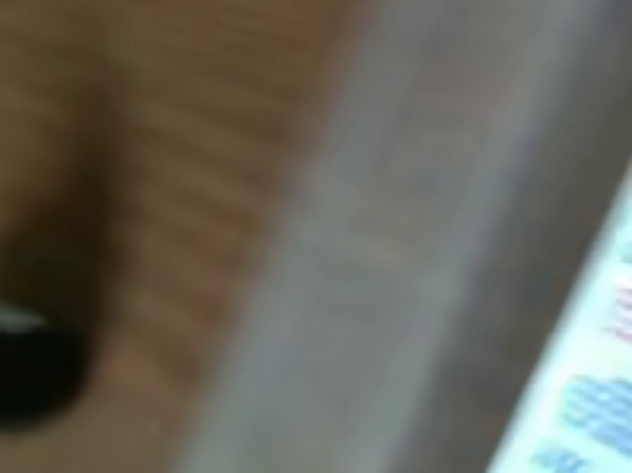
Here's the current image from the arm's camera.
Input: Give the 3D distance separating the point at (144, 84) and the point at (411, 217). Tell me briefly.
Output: Approximately 0.089 meters.
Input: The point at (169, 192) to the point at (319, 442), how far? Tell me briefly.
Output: Roughly 0.078 meters.
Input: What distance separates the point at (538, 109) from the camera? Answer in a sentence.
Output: It's roughly 0.223 meters from the lens.
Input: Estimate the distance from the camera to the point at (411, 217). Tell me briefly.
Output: 0.234 meters, roughly.
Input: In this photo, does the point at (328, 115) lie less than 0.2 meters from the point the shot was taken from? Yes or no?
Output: No.
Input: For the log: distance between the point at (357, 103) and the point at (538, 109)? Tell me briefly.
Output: 0.044 meters or so.
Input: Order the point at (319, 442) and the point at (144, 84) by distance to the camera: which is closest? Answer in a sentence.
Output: The nearer one is the point at (319, 442).
